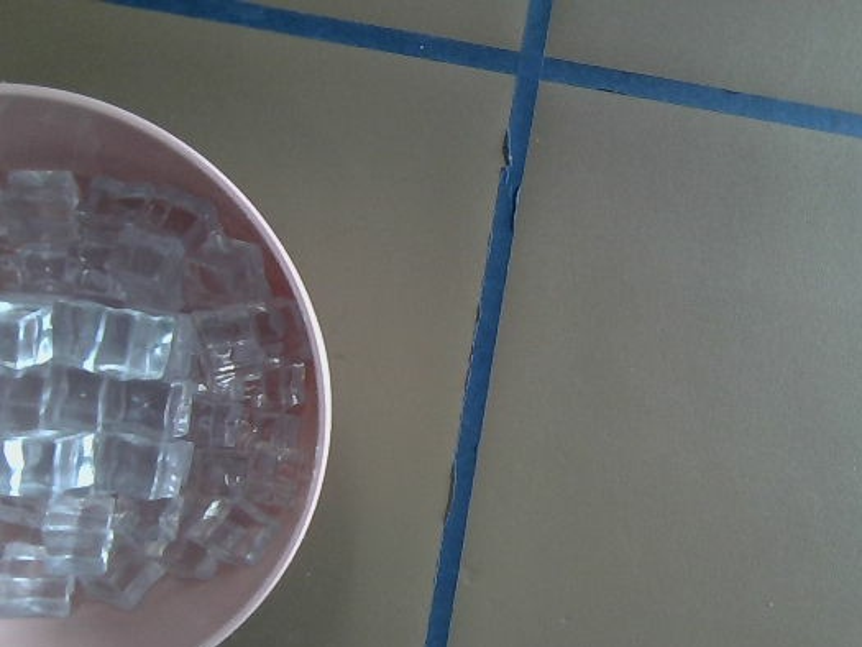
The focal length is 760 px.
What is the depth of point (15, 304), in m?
0.28
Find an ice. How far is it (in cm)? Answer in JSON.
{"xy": [27, 329], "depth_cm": 27.7}
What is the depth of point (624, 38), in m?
0.33
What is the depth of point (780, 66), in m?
0.33
